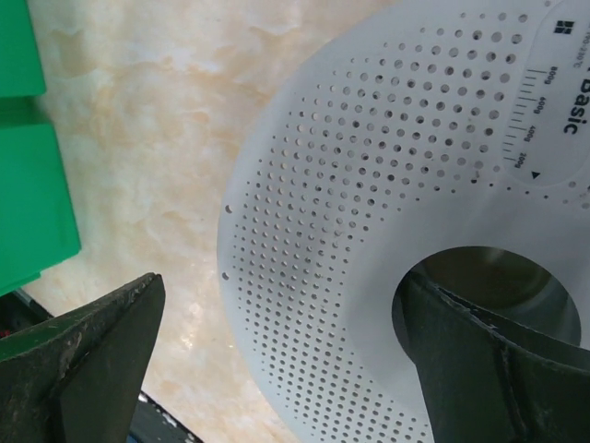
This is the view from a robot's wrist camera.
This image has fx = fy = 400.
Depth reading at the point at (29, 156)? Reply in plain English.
The camera is 270 millimeters from the point at (29, 156).

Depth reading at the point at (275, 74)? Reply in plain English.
The camera is 199 millimeters from the point at (275, 74).

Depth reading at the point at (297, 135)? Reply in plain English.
The camera is 131 millimeters from the point at (297, 135).

